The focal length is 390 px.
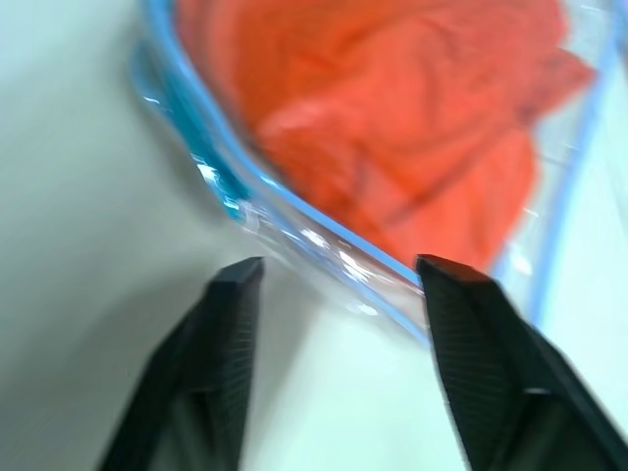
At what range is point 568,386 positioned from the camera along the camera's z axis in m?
0.063

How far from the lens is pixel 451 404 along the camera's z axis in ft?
0.269

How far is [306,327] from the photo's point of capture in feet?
0.423

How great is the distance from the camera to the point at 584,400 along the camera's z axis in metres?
0.062

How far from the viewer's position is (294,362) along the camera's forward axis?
4.85 inches

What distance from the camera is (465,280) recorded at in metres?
0.077

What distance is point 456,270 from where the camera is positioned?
0.085m

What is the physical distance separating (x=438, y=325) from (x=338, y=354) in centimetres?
4.8

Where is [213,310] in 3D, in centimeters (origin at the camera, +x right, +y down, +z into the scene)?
(-1.8, 1.4, 7.2)

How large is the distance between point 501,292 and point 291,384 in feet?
0.236

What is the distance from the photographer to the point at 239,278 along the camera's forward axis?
0.080 metres

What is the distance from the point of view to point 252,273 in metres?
0.087

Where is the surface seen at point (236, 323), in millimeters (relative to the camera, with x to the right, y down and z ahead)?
(-14, 16, 72)

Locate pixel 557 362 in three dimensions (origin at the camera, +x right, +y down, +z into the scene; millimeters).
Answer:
(42, 21, 65)
